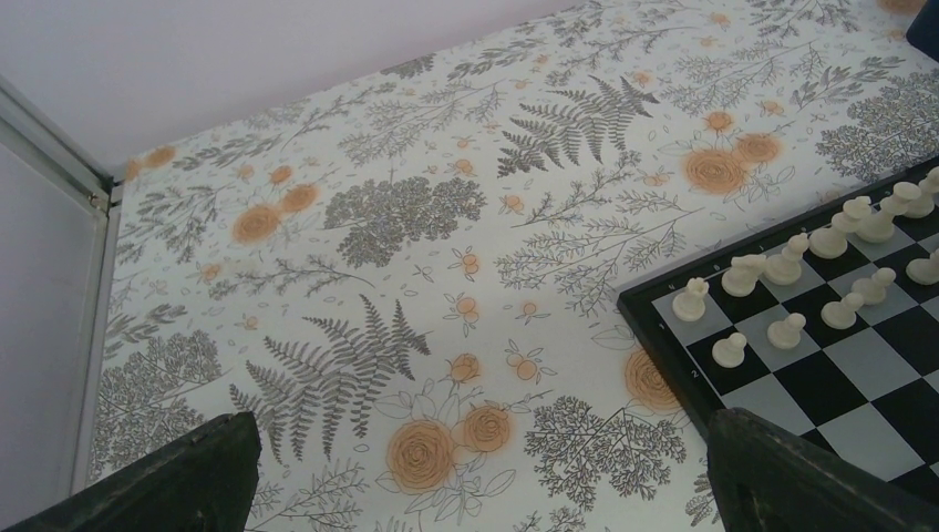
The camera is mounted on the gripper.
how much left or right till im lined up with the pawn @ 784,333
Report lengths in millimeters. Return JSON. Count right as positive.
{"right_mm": 168}
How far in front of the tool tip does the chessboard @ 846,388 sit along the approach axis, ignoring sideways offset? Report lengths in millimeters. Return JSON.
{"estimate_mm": 127}
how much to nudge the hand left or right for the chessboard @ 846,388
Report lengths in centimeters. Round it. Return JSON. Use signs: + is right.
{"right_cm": 19}
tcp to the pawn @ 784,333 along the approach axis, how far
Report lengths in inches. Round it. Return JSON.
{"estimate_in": 6}
